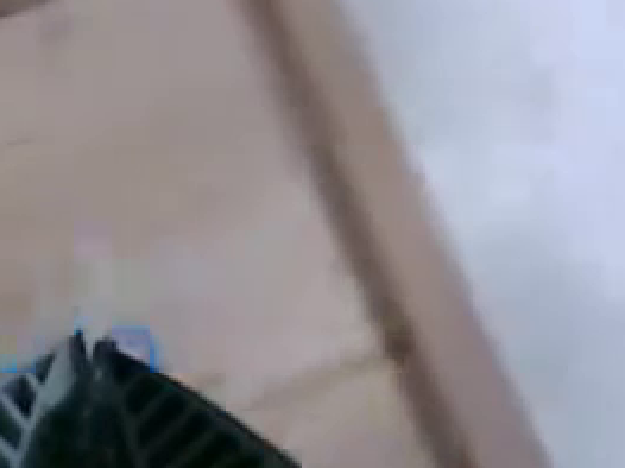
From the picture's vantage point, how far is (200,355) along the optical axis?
6.22 inches

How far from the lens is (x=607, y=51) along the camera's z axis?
16.5cm

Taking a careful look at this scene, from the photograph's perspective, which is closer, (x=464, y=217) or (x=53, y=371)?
(x=53, y=371)

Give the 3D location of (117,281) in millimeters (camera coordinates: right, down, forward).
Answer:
(-28, 7, 156)

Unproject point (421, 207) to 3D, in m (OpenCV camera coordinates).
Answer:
(0.015, -0.004, 0.159)

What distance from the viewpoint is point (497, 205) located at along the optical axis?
0.16 meters

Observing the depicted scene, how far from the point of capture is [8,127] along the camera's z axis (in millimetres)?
151

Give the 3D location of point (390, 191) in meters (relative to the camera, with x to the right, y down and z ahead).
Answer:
(0.011, -0.006, 0.159)

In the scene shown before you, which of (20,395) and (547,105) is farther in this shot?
(547,105)

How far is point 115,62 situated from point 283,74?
0.02 metres

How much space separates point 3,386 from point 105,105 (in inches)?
2.07

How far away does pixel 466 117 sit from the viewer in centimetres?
16.2

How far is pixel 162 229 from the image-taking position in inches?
6.12

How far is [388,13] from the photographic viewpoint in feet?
0.53

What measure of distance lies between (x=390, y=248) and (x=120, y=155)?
0.04m

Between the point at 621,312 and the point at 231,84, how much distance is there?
0.212 ft

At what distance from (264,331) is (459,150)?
0.04 meters

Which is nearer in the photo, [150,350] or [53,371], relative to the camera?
[53,371]

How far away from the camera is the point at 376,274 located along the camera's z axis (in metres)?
0.16

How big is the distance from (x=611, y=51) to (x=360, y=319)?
0.175 feet

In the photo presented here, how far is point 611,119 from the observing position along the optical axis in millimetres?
165
